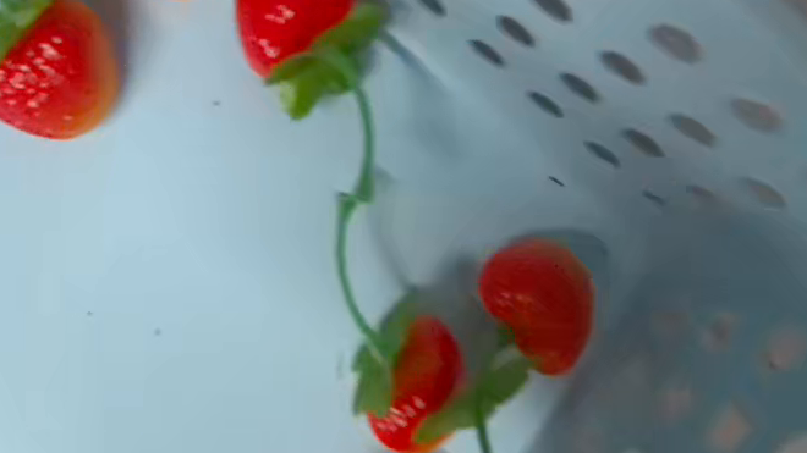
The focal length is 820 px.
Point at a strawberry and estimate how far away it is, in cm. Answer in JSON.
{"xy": [537, 293], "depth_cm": 17.1}
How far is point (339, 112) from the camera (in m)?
0.180
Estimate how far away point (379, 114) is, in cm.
18.1
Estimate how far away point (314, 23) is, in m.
0.164
